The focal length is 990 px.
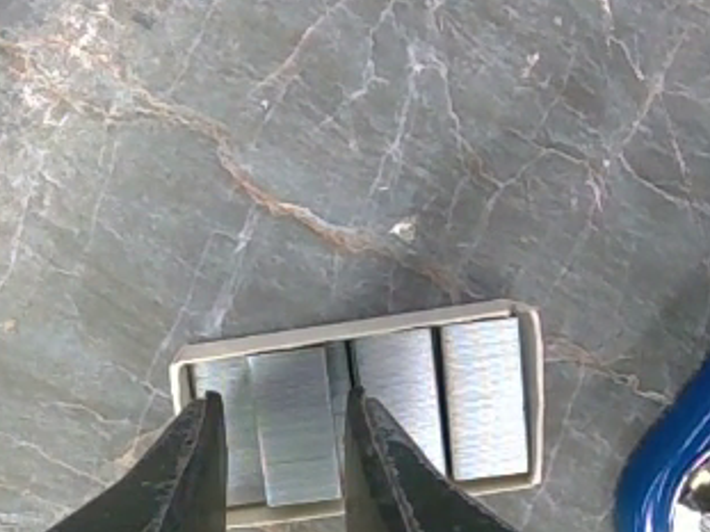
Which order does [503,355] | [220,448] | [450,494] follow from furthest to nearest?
[503,355], [220,448], [450,494]

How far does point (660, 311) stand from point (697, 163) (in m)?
0.025

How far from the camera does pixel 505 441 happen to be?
0.522 ft

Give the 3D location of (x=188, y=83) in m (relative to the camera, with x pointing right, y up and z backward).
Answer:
(-0.027, 0.030, -0.161)

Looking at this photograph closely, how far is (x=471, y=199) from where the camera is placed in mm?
166

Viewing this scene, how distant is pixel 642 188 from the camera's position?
0.548 ft

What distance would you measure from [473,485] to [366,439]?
47 millimetres

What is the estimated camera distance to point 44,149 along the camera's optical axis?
16.2 cm

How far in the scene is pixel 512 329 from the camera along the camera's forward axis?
156 millimetres

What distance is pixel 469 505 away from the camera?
0.330ft

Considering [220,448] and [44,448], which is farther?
[44,448]

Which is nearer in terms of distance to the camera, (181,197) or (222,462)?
(222,462)

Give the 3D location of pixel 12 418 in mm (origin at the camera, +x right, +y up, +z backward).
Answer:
(-60, -27, -169)

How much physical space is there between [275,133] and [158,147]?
19 millimetres

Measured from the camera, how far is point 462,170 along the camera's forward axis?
165 millimetres

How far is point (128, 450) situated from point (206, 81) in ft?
0.214

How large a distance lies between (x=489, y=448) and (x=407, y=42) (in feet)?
0.219

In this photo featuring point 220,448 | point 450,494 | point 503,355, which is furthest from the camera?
point 503,355

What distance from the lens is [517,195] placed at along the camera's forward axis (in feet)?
0.546

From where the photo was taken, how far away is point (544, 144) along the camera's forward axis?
0.542ft

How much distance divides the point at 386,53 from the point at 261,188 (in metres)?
0.030

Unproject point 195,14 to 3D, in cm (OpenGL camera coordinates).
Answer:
(-2.6, 4.0, -16.0)
